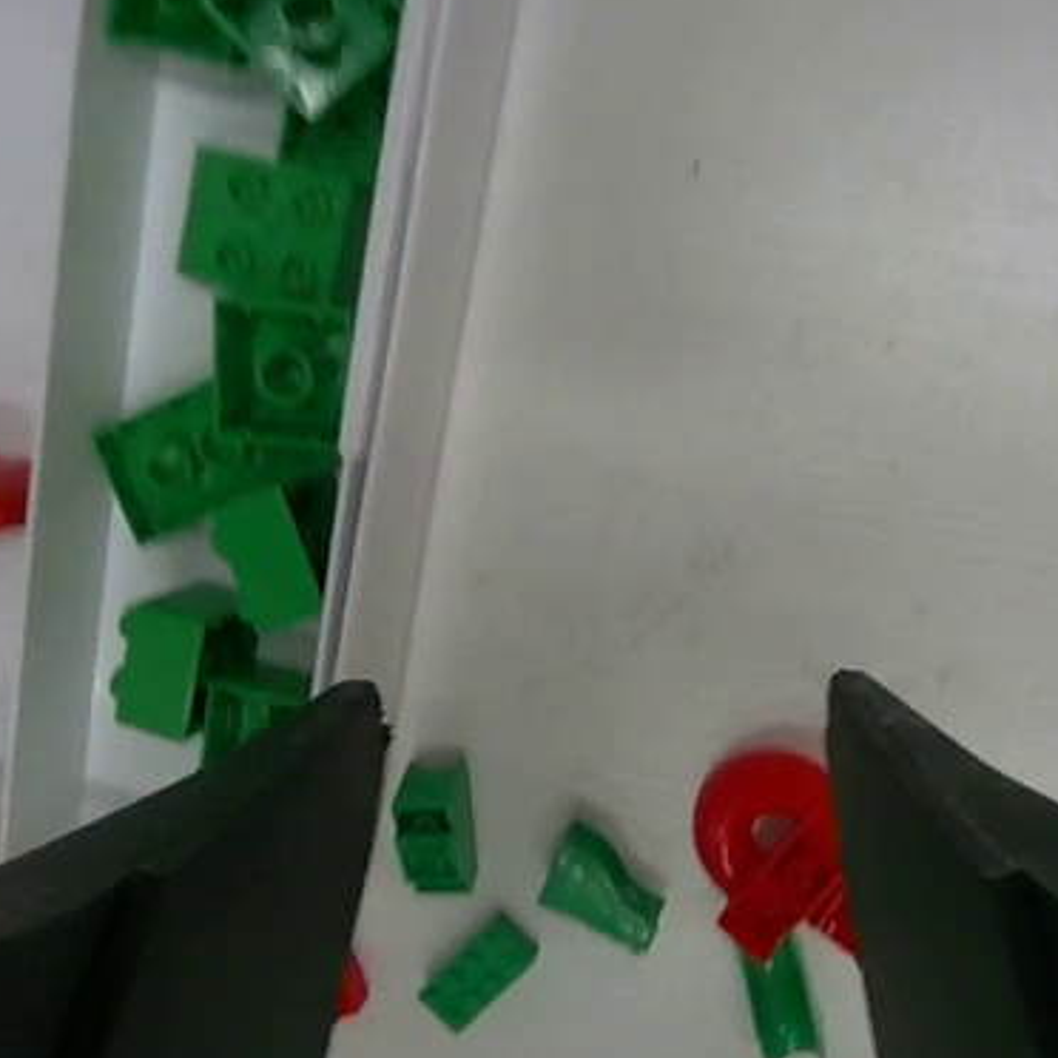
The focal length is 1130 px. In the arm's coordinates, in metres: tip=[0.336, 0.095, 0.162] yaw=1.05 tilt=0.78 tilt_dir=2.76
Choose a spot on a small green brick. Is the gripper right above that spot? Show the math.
Small green brick: pixel (186, 632)
Going straight down, the gripper lands at: (698, 571)
Gap right in the image ≈ -0.119 m
Gap up in the image ≈ -0.010 m
Image right, in the arm's axes = (cos(yaw), sin(yaw)) = (cos(1.05), sin(1.05)) = (0.498, 0.867)
Image up, in the arm's axes = (-sin(yaw), cos(yaw)) = (-0.867, 0.498)
Move = gap right × image right + gap up × image up = -0.119 × (0.498, 0.867) + (-0.010) × (-0.867, 0.498) = (-0.051, -0.108) m
New position = tip + move = (0.336, 0.095) + (-0.051, -0.108) = (0.285, -0.013) m
Length of the move = √((-0.051)² + (-0.108)²) = 0.119 m
Lined up (within 0.02 m)? 0.119 ≥ 0.02, so no
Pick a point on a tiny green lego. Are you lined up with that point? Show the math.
Tiny green lego: pixel (462, 988)
Going straight down, the gripper lands at: (698, 571)
Gap right in the image ≈ -0.064 m
Gap up in the image ≈ -0.114 m
Image right, in the arm's axes = (cos(yaw), sin(yaw)) = (cos(1.05), sin(1.05)) = (0.498, 0.867)
Image up, in the arm's axes = (-sin(yaw), cos(yaw)) = (-0.867, 0.498)
Move = gap right × image right + gap up × image up = -0.064 × (0.498, 0.867) + (-0.114) × (-0.867, 0.498) = (0.067, -0.112) m
New position = tip + move = (0.336, 0.095) + (0.067, -0.112) = (0.403, -0.017) m
Length of the move = √(0.067² + (-0.112)²) = 0.131 m
Lined up (within 0.02 m)? 0.131 ≥ 0.02, so no
